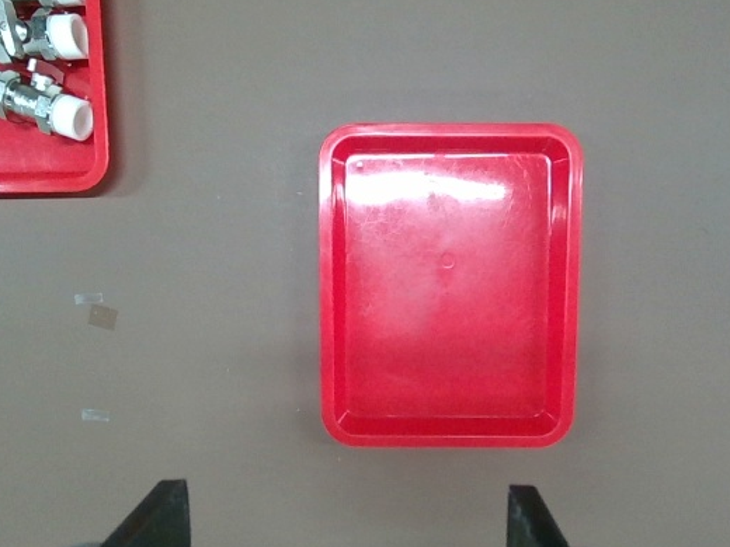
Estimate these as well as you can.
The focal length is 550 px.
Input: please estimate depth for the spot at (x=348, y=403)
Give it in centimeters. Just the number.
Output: 58.9
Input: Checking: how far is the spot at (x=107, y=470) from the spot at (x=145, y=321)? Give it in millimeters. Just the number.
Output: 178
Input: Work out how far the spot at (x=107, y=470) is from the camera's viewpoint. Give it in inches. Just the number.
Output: 24.2
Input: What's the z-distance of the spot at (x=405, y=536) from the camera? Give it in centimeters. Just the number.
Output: 59.8
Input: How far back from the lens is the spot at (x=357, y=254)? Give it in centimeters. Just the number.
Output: 58.2
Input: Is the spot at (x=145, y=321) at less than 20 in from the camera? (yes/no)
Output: No
